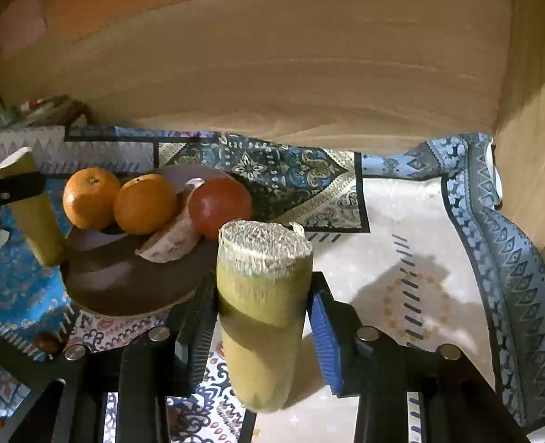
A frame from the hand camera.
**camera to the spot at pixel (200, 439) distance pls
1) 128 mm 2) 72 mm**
1) 128 mm

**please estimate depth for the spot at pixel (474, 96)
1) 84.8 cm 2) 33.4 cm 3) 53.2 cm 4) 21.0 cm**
4) 21.0 cm

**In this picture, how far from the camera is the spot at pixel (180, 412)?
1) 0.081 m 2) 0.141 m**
2) 0.141 m

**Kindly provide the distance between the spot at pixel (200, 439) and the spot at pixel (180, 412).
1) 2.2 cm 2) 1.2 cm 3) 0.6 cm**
1) 2.2 cm

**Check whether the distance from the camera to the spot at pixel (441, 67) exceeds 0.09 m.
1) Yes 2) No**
1) Yes

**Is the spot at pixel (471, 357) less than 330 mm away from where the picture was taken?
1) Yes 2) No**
1) Yes

